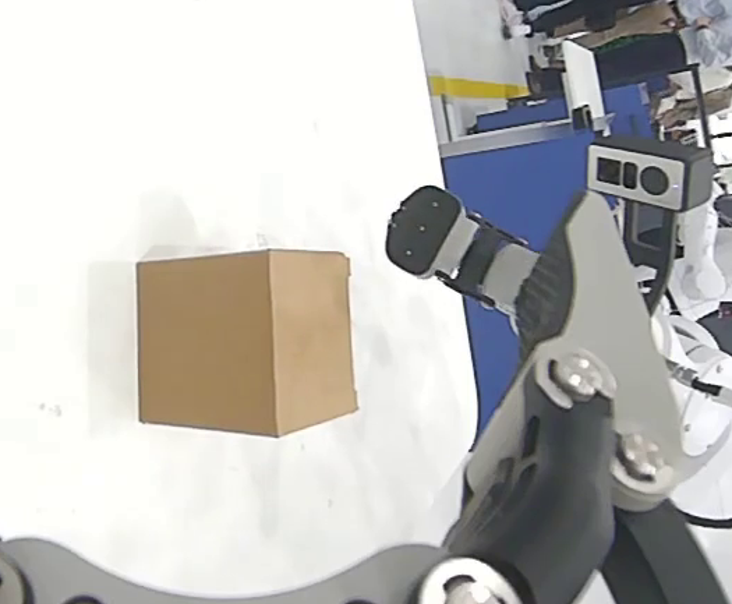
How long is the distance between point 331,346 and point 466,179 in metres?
1.070

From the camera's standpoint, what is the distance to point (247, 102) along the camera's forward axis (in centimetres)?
43.3

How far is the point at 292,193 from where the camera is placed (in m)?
0.483

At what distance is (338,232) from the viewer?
54.6 cm

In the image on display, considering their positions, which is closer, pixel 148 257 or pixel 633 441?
pixel 633 441

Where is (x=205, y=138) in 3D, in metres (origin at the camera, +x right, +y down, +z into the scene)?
(-0.095, -0.097, 0.390)

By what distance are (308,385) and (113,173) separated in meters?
0.142

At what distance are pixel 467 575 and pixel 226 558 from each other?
1.171 ft

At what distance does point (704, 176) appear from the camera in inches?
16.64

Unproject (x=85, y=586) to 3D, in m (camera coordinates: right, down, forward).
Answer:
(-0.026, 0.027, 0.064)

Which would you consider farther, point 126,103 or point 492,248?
point 492,248

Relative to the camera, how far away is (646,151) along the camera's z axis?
0.427 meters

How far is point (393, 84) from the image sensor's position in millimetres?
680

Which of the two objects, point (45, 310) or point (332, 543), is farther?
point (332, 543)

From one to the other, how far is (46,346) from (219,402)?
85 millimetres

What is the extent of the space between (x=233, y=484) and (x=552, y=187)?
3.420 ft

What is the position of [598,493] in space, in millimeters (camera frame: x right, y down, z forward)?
(26, 21, 87)

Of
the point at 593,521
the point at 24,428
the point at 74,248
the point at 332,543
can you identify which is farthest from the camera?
the point at 332,543

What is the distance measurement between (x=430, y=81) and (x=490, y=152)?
1789 mm

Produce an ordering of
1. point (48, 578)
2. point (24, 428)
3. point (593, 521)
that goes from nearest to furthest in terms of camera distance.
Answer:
point (48, 578) → point (593, 521) → point (24, 428)

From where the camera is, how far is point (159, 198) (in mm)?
349

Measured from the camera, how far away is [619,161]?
44.1 centimetres

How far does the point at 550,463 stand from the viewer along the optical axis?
0.088 metres
